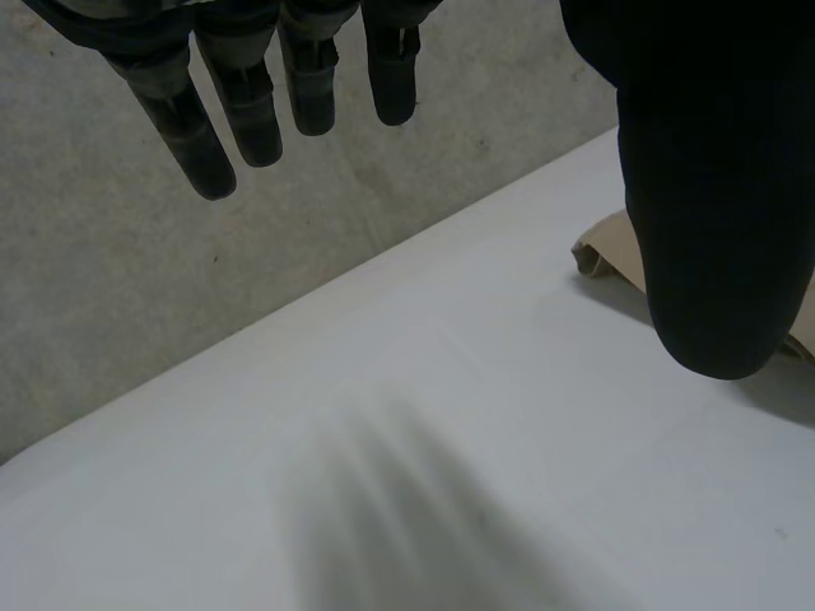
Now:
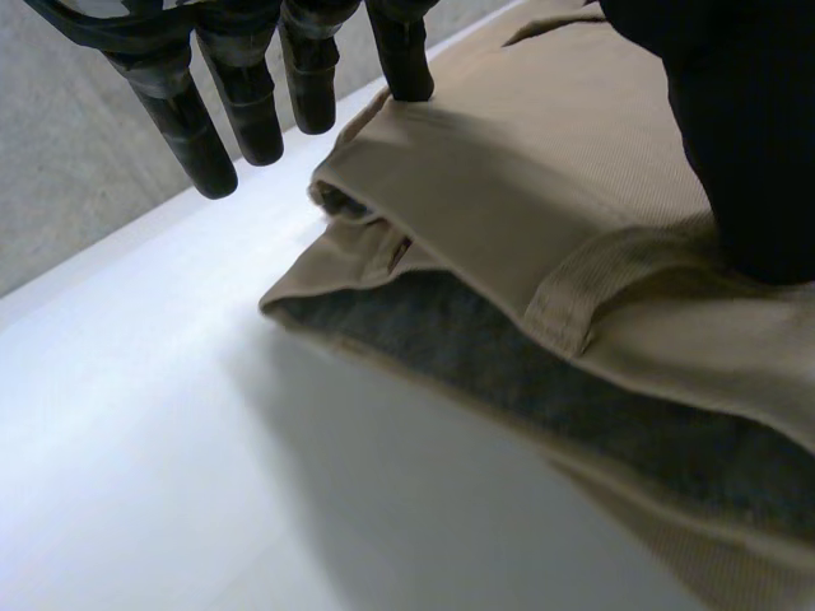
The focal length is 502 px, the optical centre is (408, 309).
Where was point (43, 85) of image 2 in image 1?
[320, 165]
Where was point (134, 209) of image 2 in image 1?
[362, 255]
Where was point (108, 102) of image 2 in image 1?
[358, 176]
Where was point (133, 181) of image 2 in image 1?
[364, 234]
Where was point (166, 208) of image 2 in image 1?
[386, 256]
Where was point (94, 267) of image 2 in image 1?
[339, 298]
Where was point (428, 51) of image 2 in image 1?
[597, 137]
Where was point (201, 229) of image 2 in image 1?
[423, 276]
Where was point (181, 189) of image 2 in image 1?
[396, 242]
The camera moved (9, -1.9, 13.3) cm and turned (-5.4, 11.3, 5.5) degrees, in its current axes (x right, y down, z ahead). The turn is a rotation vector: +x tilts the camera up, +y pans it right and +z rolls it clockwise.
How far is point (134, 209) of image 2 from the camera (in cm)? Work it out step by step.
Same point in image 1: (362, 255)
Lens distortion: small
Corrected for the turn = (362, 255) rotated by (5.4, -11.3, -5.5) degrees = (250, 213)
Disparity in x = 250 - 134 = 116 px
Pixels from centre = 250 - 408 = -158 px
Depth = (focal length × move right - pixels from centre × move ahead) / disparity = (502 × 9 - (-158) × 13.3) / 116 = (4518 - (-2101.4)) / 116 = 6619.4 / 116 = 57.1 cm
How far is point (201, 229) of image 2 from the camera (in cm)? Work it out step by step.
Same point in image 1: (423, 276)
Lens distortion: small
Corrected for the turn = (423, 276) rotated by (5.4, -11.3, -5.5) degrees = (317, 231)
Disparity in x = 317 - 201 = 116 px
Pixels from centre = 317 - 408 = -91 px
Depth = (focal length × move right - pixels from centre × move ahead) / disparity = (502 × 9 - (-91) × 13.3) / 116 = (4518 - (-1210.3)) / 116 = 5728.3 / 116 = 49.4 cm
